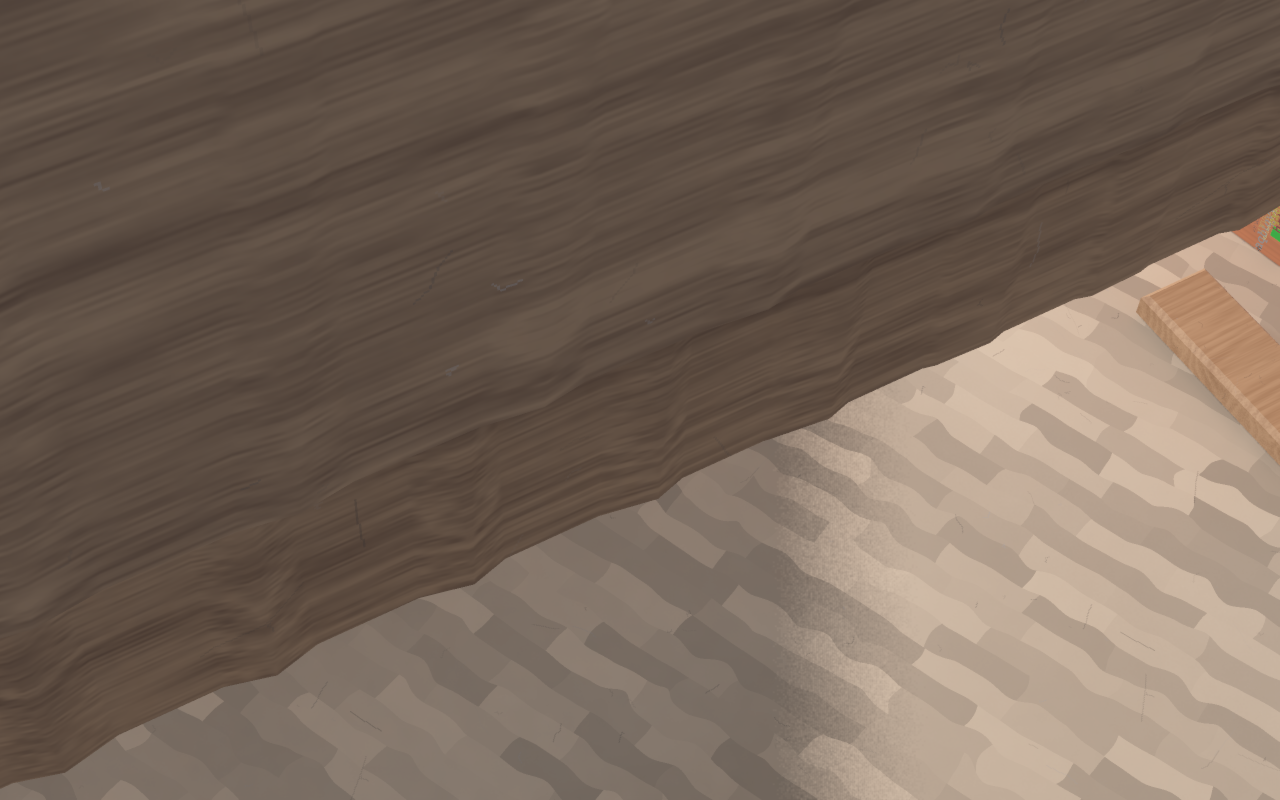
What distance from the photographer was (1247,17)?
48.1cm

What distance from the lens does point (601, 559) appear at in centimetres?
71.1

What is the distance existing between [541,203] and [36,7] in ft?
0.371

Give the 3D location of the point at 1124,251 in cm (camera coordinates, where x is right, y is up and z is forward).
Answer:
(13.7, 4.2, 60.7)

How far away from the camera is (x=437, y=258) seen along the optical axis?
0.392 metres

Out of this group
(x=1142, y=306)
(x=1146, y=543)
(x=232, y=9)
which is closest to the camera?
(x=232, y=9)

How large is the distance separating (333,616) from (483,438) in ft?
0.210

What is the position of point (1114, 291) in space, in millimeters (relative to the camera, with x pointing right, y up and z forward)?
(175, 40, 793)

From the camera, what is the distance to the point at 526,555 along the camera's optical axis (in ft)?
2.330

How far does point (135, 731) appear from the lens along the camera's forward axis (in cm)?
66.4

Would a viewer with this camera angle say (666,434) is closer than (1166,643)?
Yes

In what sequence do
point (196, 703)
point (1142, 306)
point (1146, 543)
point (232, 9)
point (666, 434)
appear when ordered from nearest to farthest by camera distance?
point (232, 9)
point (666, 434)
point (196, 703)
point (1146, 543)
point (1142, 306)

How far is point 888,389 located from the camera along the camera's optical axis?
76.0cm

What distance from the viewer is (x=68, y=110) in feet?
1.058

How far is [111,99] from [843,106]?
0.512ft

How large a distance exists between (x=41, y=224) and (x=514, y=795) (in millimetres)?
357

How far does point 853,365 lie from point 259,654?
6.84 inches

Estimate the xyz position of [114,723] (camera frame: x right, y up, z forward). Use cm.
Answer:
(-12.5, -7.7, 51.1)

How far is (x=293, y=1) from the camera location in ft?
1.083

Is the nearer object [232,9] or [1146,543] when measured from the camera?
[232,9]

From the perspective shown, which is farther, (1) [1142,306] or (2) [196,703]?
(1) [1142,306]

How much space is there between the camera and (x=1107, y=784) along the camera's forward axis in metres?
0.667

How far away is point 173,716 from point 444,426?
0.908 ft
